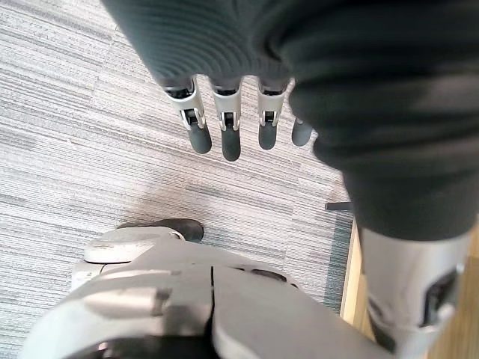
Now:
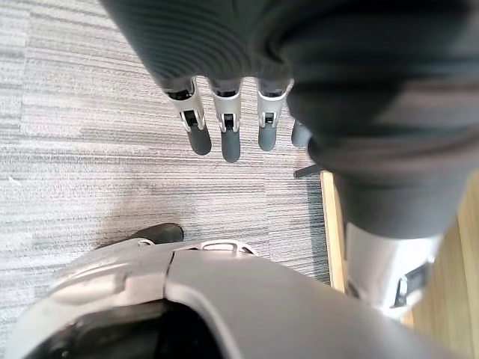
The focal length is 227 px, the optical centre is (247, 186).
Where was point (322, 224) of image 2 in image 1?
[342, 266]
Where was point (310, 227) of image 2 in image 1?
[329, 265]
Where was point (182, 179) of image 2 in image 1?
[216, 181]
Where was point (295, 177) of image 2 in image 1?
[325, 209]
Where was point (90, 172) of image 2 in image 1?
[138, 154]
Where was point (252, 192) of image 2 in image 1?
[279, 212]
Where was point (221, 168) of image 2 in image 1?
[255, 181]
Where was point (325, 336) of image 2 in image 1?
out of view
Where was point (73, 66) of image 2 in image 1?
hidden
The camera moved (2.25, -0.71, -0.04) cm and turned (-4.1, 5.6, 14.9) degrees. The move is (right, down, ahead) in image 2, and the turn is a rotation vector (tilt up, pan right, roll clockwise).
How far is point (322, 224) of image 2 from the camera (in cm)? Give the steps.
Match in image 1: (342, 266)
Lens distortion: small
With the camera's turn undone = (342, 266) rotated by (4.1, -5.6, -14.9) degrees = (330, 223)
Disparity in x = 330 - 322 = 8 px, too small to triangulate
Depth ≈ 71.2 cm
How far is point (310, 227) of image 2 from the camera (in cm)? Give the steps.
Match in image 1: (329, 265)
Lens distortion: small
With the camera's turn undone = (329, 265) rotated by (4.1, -5.6, -14.9) degrees = (318, 226)
Disparity in x = 318 - 310 = 8 px, too small to triangulate
Depth ≈ 69.6 cm
